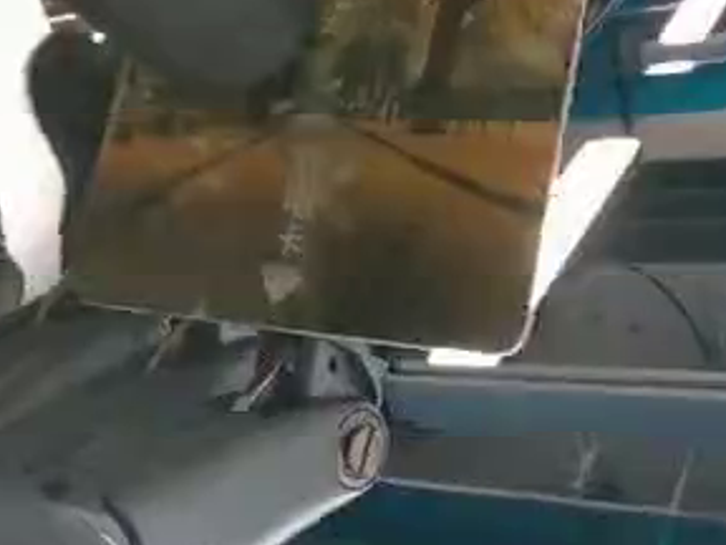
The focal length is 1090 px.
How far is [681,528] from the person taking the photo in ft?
7.118

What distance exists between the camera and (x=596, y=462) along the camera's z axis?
243.1 cm

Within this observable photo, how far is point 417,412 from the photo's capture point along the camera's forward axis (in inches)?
102.90

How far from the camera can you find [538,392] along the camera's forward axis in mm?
2392

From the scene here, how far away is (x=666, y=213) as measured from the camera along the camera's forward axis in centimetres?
321.9

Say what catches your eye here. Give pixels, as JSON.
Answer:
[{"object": "card", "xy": [381, 18]}]

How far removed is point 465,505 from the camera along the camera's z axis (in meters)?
2.398

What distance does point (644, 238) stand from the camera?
319.9cm
